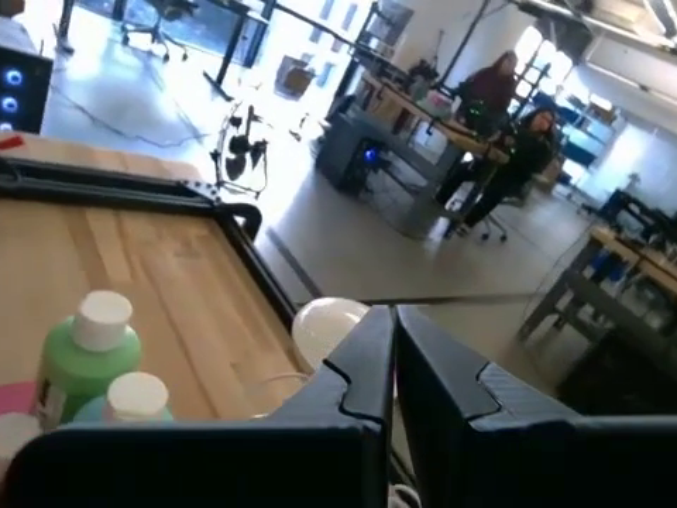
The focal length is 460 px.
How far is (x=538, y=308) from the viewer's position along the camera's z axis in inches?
115.10

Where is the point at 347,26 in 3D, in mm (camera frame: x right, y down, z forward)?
(89, -2100, 4201)

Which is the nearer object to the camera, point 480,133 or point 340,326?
point 340,326

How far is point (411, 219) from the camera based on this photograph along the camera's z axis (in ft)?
11.77

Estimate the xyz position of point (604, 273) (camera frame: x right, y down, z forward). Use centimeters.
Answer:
(176.2, 12.6, 295.0)

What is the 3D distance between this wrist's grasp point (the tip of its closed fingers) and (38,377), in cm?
24.6

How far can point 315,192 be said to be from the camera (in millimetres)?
3498

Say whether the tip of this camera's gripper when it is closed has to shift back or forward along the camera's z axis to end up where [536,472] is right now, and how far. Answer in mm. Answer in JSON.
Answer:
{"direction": "back", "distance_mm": 67}

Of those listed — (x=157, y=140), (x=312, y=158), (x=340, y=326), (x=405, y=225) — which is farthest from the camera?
(x=312, y=158)

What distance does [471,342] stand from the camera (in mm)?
2617

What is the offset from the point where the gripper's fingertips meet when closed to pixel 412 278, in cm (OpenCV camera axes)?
(46.8, 14.1, 286.1)

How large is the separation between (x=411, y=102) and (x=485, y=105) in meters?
0.61

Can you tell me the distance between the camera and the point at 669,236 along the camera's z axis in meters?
2.73

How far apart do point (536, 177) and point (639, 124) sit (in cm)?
144.4

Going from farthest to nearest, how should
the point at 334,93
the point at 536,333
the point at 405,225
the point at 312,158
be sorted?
the point at 334,93, the point at 312,158, the point at 405,225, the point at 536,333

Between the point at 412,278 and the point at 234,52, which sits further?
the point at 234,52

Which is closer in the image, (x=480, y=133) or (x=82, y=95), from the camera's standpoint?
(x=82, y=95)

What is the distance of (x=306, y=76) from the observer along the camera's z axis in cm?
461.4

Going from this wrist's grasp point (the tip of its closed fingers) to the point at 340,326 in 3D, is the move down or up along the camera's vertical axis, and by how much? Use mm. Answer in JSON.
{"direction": "down", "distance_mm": 34}

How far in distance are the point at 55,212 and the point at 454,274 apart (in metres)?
3.03

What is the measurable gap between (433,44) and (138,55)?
2668mm

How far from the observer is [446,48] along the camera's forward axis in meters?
3.96

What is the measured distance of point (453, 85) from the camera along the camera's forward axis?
12.396ft

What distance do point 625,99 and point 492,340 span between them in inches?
125.24

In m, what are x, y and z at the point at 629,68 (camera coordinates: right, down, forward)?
(2.813, -1.790, 4.255)

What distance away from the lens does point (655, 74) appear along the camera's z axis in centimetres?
413.0

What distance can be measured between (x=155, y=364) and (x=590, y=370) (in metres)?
2.52
